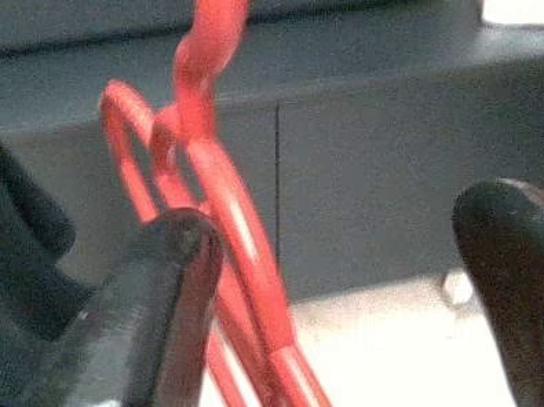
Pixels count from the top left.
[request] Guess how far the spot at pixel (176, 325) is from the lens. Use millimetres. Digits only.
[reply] 65
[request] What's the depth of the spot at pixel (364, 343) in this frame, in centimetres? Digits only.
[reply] 99.3
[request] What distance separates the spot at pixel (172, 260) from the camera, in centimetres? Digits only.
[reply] 7.3
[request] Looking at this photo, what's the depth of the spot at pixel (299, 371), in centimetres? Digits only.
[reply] 10.7
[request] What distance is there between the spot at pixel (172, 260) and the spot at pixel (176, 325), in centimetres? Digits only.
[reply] 1.1
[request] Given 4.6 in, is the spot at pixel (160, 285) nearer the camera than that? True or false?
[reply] true
